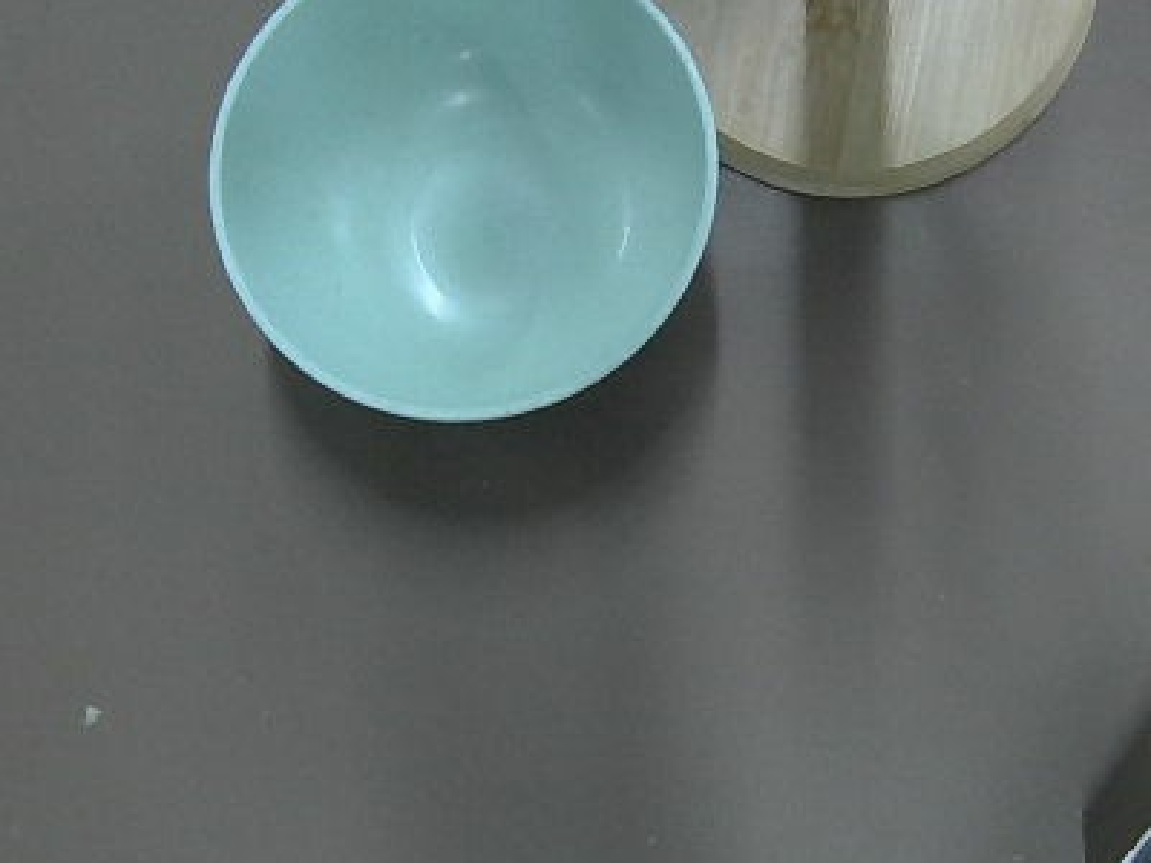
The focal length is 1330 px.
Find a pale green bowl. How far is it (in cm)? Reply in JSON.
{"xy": [464, 168], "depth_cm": 40.0}
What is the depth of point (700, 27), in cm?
40.3
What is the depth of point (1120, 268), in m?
0.403
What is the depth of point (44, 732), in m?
0.396
